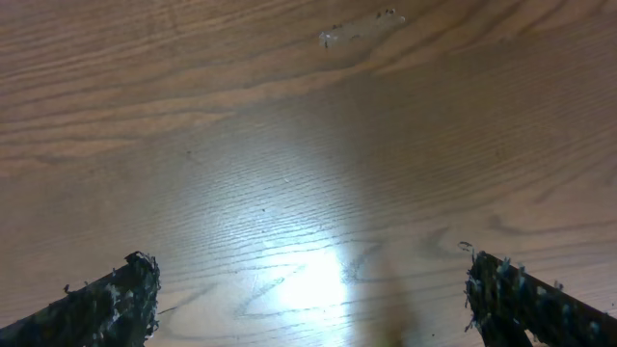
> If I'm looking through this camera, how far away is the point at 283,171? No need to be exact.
13 inches
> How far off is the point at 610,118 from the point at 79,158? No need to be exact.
21 inches
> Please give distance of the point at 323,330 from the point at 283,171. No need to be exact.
8 inches
